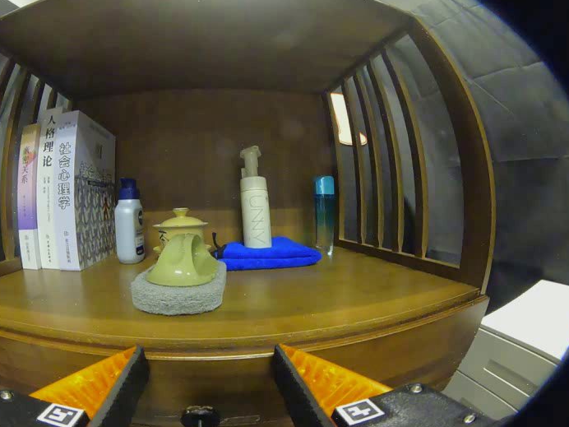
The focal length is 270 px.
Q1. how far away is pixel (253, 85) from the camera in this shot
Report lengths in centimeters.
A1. about 48.2 centimeters

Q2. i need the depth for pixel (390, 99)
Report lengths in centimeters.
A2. about 34.1 centimeters

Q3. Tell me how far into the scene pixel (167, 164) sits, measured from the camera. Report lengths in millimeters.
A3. about 456 millimeters

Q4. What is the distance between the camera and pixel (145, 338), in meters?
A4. about 0.127 meters

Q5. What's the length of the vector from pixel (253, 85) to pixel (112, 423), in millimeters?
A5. about 575 millimeters

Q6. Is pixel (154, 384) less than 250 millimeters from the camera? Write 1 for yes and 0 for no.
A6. 1

